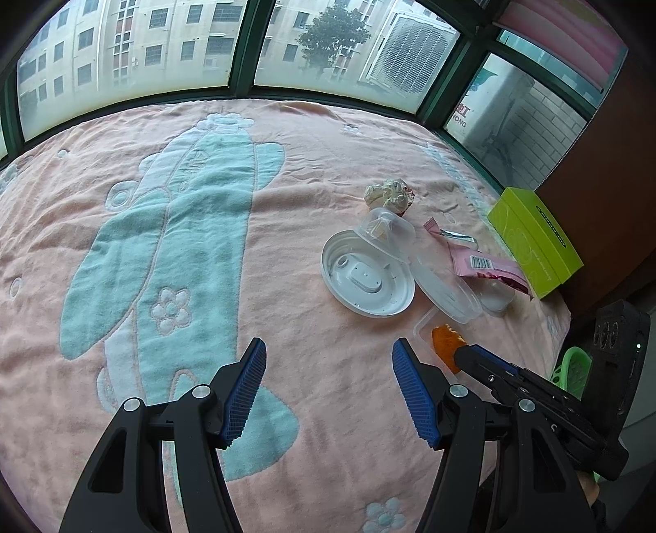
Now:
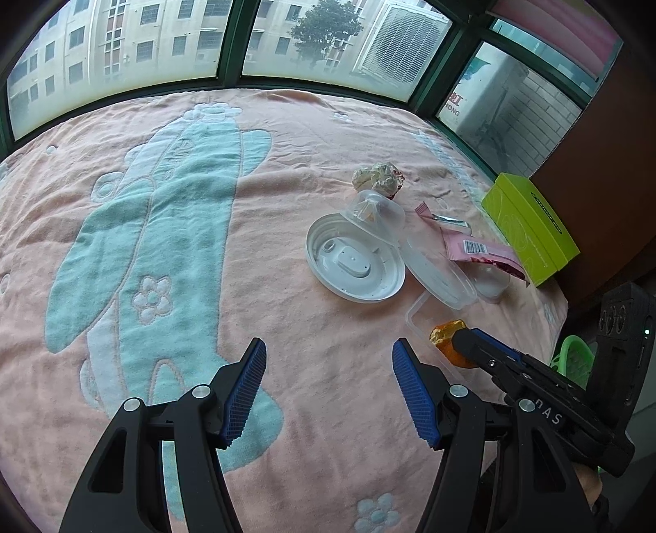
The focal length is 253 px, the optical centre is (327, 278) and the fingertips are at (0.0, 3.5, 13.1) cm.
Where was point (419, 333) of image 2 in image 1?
[425, 346]
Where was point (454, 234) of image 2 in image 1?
[461, 249]
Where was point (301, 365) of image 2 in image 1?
[316, 377]
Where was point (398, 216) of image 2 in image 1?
[408, 233]
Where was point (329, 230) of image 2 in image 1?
[342, 246]
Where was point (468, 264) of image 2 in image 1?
[474, 279]
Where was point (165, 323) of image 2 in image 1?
[184, 334]
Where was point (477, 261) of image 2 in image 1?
[483, 276]
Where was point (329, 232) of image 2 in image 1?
[342, 248]
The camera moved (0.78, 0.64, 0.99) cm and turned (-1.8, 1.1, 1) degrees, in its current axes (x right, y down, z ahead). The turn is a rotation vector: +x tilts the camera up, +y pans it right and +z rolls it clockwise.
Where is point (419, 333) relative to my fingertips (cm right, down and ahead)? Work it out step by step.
In image 1: (425, 346)
Lens distortion: small
Corrected for the turn = (425, 346) rotated by (1.8, -1.1, -1) degrees = (420, 335)
Parallax in y = 335 - 333 = 2 px, too small to triangulate
Estimated depth: about 21.6 cm
Right of the camera: about 8.4 cm
Down from the camera: about 5.0 cm
Offset = (right, down, depth) - fingertips = (8.4, 5.0, 21.6) - (0.0, 3.5, 13.1) = (8.4, 1.5, 8.5) cm
Would closing now pinch that exact spot? no
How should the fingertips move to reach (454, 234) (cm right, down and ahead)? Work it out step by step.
In image 1: (461, 249)
Lens distortion: too large to triangulate
Estimated depth: about 30.0 cm
Right of the camera: about 16.8 cm
Down from the camera: about -5.8 cm
Offset = (right, down, depth) - fingertips = (16.8, -5.8, 30.0) - (0.0, 3.5, 13.1) = (16.8, -9.3, 16.9) cm
Would closing now pinch that exact spot? no
